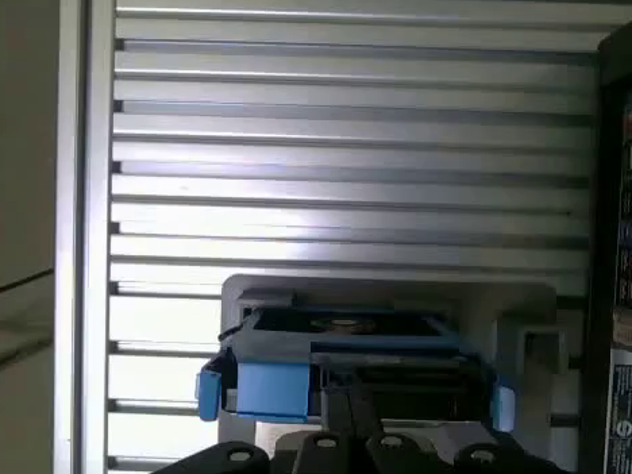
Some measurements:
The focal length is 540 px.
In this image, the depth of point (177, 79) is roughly 33.9 centimetres.
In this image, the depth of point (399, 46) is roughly 33.7 centimetres.
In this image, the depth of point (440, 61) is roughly 33.7 centimetres.
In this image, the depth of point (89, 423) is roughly 33.7 centimetres.
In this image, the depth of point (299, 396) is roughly 18.7 centimetres.
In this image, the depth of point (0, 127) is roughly 107.8 centimetres.
